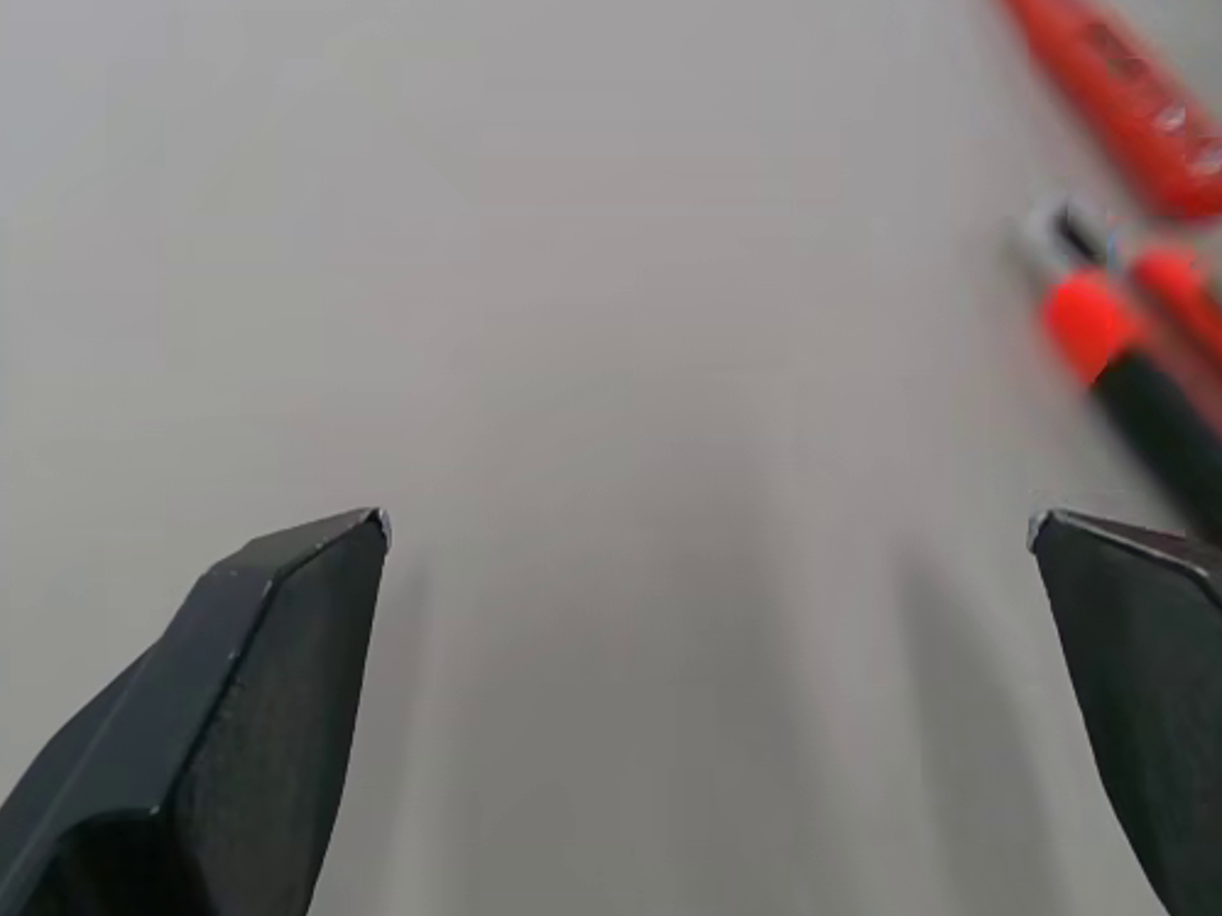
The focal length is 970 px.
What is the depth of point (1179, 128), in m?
0.186
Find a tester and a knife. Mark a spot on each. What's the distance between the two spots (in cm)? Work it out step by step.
Tester: pixel (1103, 77), depth ≈ 19.6 cm
Knife: pixel (1179, 439), depth ≈ 15.2 cm
Offset across the image ≈ 7.7 cm
Depth offset = 19.6 - 15.2 = 4.4 cm
Total distance = sqrt(offset across the image^2 + depth offset^2) = sqrt(7.7^2 + 4.4^2) = 8.9 cm
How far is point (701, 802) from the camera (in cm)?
12.4
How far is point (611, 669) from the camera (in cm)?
13.2
